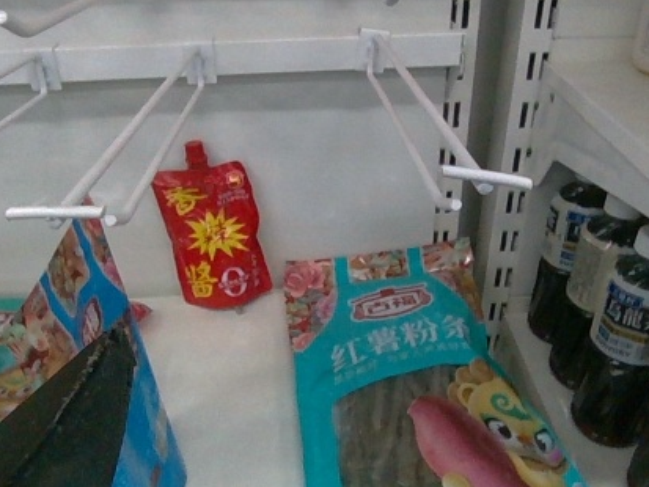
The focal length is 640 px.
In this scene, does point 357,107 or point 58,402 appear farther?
point 357,107

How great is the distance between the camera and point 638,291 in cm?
48.4

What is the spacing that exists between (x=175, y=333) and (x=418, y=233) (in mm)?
273

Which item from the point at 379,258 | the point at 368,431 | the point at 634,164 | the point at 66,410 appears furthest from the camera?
the point at 379,258

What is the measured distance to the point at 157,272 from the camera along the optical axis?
66.8 centimetres

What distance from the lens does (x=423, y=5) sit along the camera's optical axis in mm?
542

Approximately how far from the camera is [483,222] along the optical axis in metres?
0.703

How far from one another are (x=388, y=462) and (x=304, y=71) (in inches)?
12.70

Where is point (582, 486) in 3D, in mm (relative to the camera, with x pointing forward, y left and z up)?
(438, -178, -168)

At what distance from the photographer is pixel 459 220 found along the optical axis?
2.310ft

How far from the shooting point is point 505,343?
28.64 inches

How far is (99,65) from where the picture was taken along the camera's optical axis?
51.9cm

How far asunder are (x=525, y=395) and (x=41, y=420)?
650 millimetres

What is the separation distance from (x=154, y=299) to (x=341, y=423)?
0.908ft

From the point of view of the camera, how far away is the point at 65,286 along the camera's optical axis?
1.179ft

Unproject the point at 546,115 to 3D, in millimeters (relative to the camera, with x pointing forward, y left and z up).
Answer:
(581, -207, 120)

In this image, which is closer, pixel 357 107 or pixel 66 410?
pixel 66 410

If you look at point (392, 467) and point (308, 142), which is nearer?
point (392, 467)

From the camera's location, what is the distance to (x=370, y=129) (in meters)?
0.605

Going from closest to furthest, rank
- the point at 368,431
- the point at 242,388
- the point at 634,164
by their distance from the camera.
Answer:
the point at 634,164 → the point at 368,431 → the point at 242,388

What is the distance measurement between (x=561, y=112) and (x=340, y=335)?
11.07 inches

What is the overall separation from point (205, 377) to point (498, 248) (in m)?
0.345

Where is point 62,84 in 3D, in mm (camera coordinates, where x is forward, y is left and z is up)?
(546, 230, 140)
